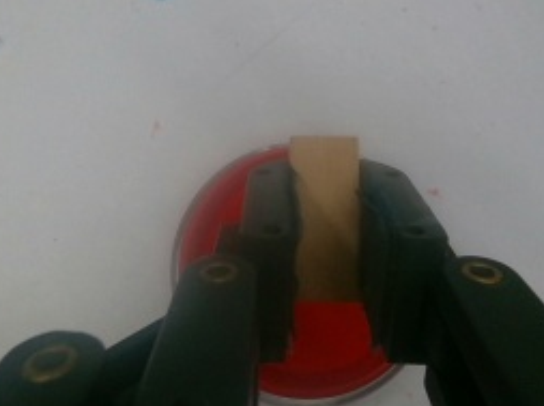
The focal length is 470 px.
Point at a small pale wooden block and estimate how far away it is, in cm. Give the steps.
Location: (321, 155)
Edges: (324, 138), (326, 299)
Span in the image = sqrt((326 - 324)^2 + (299 - 138)^2) = 161 px
Actual span: about 3.5 cm
Depth = focal length * actual span / span in the image = 470 * 3.5 / 161 = 10.2 cm
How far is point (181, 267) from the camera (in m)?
0.135
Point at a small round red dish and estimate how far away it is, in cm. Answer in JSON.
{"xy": [334, 366], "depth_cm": 13.1}
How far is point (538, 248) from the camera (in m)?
0.160
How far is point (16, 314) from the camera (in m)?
0.144
